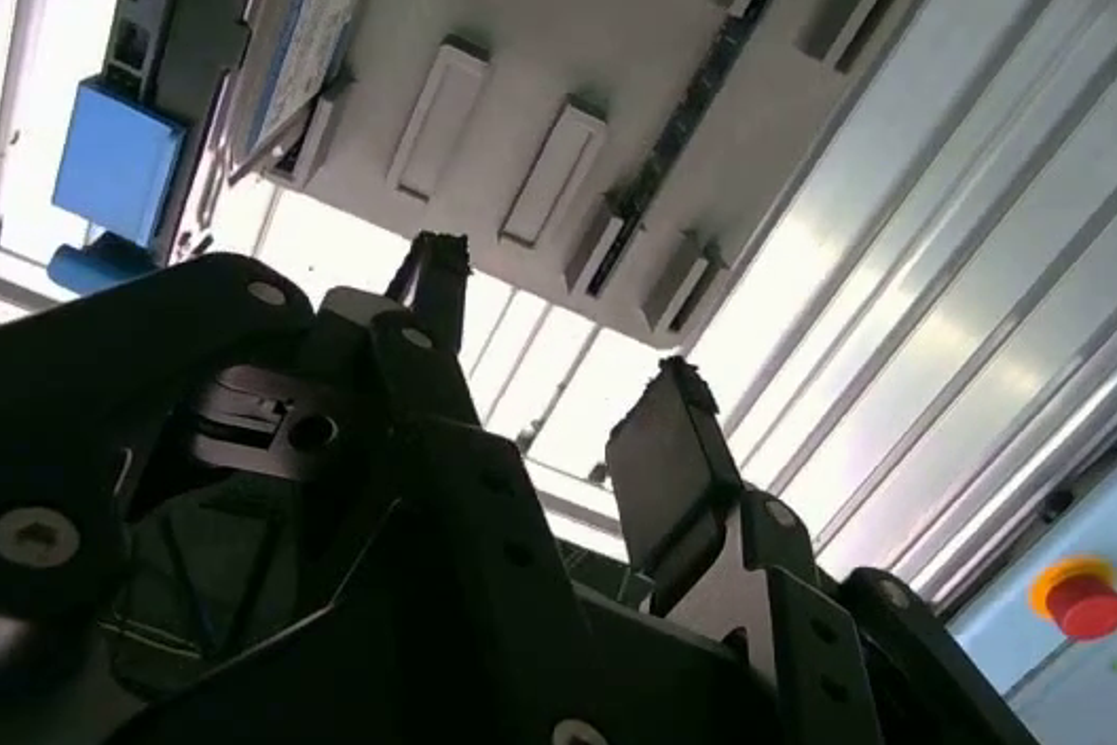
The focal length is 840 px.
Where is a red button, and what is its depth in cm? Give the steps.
Location: (1088, 610)
Opposite edges: (1061, 630), (1108, 584)
Apparent size = √((1108 - 1061)² + (630 - 584)²) = 66 px
Physical size ≈ 2.8 cm
Depth = focal length · physical size / apparent size = 840 · 2.8 / 66 = 35.6 cm
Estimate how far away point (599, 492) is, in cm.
40.3
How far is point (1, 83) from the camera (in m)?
0.31
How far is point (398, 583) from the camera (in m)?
0.08
